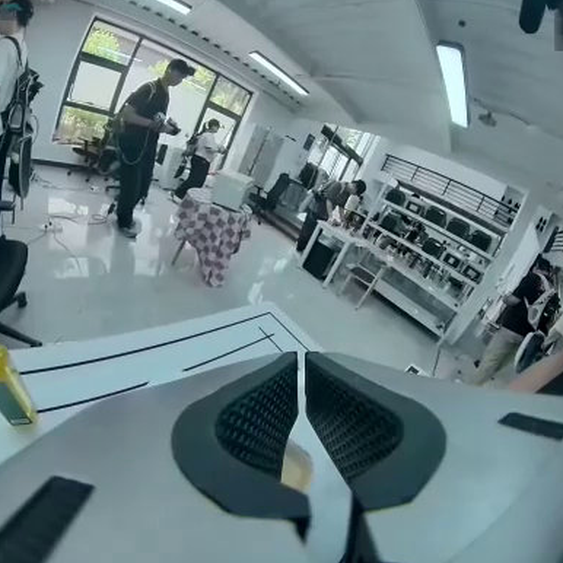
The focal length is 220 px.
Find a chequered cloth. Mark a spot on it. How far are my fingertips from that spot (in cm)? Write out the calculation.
Where the fingertips would meet: pixel (317, 351), depth ≈ 11.0 cm
Chequered cloth: pixel (216, 229), depth ≈ 178.6 cm
Ahead = object depth − fingertip depth = 178.6 − 11.0 = 167.6 cm
Right of the fingertips ≈ -73.6 cm
Down from the fingertips ≈ -22.3 cm
Distance = √(ahead² + right² + down²) = √(167.6² + (-73.6)² + (-22.3)²) = 184.4 cm
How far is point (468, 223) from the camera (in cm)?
293.3
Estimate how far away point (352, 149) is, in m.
5.06
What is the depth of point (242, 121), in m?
4.80
